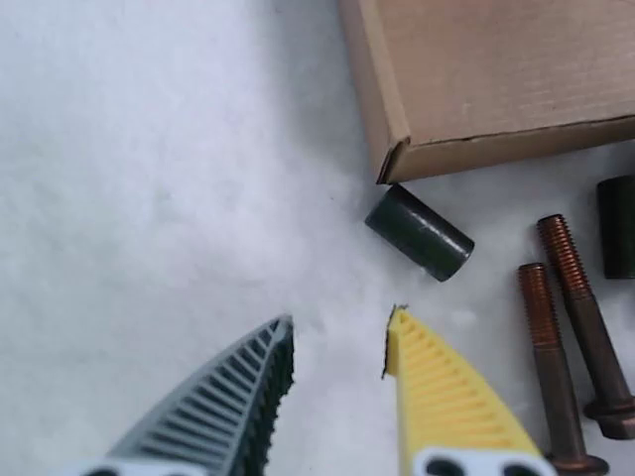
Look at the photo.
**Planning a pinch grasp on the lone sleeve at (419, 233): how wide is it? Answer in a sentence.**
The width across the lone sleeve at (419, 233) works out to 1.8 cm.

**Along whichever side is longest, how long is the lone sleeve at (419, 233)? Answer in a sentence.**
Tip to tip, the lone sleeve at (419, 233) measures about 3.6 cm.

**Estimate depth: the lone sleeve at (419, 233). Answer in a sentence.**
The image puts the lone sleeve at (419, 233) at a depth of 15.6 cm.

